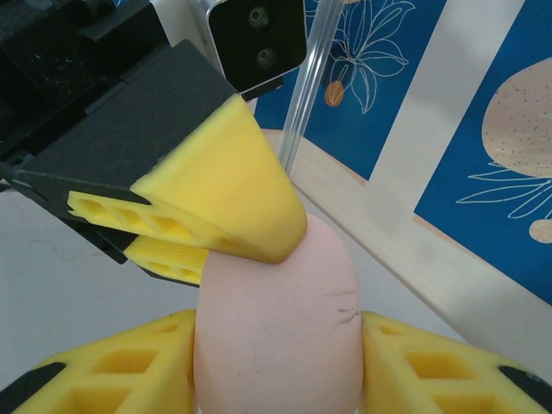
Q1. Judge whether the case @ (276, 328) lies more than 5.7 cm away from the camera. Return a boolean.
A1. True

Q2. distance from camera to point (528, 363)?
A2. 50.8 cm.

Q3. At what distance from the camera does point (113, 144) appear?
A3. 7.2 cm.

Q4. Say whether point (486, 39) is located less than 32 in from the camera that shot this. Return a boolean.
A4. True

